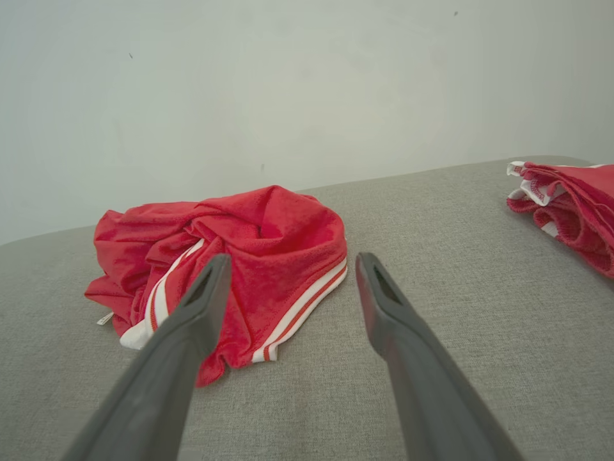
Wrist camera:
| measured depth of the spot at (259, 435) | 17.1 cm |
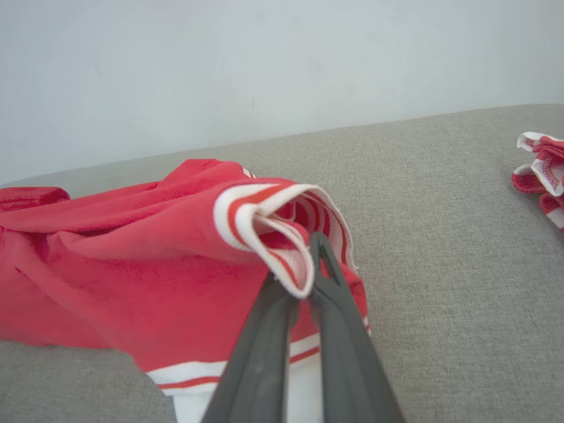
| measured depth of the spot at (69, 175) | 49.6 cm |
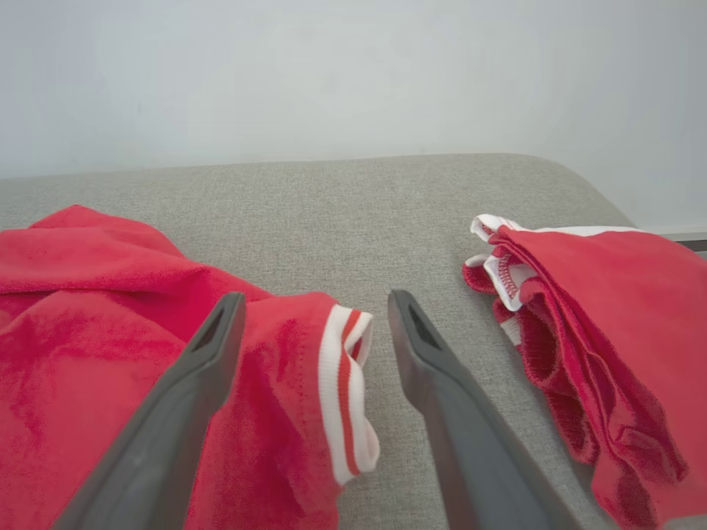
| measured depth of the spot at (67, 255) | 17.0 cm |
